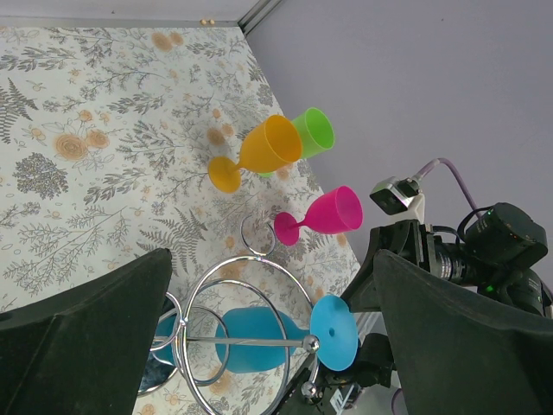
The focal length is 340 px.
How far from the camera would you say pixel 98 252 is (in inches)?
18.00

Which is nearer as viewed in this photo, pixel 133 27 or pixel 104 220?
pixel 104 220

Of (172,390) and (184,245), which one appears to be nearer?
(172,390)

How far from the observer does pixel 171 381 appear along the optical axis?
476 millimetres

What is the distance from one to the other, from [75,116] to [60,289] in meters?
0.25

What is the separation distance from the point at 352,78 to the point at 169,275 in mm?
739

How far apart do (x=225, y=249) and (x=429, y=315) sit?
53.1cm

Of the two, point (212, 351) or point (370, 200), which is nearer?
point (212, 351)

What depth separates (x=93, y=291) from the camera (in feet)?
0.31

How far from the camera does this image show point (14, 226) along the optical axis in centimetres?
39.9

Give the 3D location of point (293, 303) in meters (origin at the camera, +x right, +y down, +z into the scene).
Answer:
(0.030, 0.186, 0.688)

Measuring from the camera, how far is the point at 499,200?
699 mm

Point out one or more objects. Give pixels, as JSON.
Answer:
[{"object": "rack", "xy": [226, 285]}]

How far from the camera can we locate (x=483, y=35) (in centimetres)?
60.7

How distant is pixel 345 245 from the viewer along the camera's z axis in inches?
34.35

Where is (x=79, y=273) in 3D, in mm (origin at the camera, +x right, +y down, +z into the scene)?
(-260, 80, 433)

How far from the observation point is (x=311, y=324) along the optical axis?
13.03 inches

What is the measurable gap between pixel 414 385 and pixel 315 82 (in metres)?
0.81
